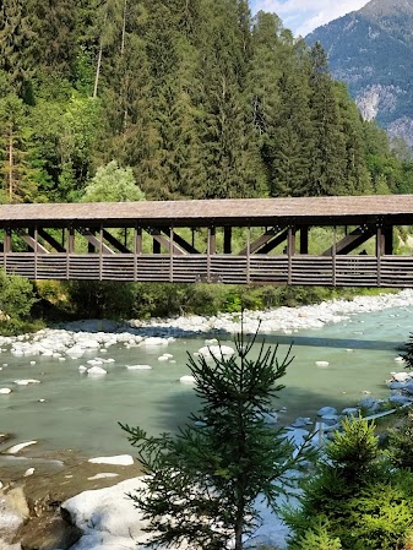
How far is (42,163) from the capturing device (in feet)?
113

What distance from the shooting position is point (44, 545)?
22.2 feet

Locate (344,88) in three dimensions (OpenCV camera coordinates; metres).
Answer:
(14.64, -19.70, 64.87)

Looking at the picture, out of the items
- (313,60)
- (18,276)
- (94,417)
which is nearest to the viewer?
(94,417)

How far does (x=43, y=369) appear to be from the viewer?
1572cm

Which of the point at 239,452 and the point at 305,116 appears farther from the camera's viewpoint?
the point at 305,116

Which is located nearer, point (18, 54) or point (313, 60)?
point (18, 54)

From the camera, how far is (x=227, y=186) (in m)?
39.4

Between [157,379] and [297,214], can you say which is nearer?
[157,379]

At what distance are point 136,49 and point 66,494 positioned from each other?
3829 cm

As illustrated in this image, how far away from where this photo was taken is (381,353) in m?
17.9

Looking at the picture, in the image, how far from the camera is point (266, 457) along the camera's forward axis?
3355mm

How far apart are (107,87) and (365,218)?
27404 millimetres

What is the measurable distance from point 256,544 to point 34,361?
12.0m

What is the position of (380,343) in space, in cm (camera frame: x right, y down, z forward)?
(547, 215, 1961)

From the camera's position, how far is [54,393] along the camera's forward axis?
1308cm

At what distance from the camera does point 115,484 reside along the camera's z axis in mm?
7726

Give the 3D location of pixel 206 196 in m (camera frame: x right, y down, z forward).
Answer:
(0.00, -4.99, 39.30)

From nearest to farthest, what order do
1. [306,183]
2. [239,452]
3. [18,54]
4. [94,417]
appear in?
[239,452], [94,417], [18,54], [306,183]

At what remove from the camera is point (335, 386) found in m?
13.8

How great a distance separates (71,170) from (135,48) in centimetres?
1156

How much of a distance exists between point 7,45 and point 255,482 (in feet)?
122

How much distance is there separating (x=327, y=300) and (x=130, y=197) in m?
12.2
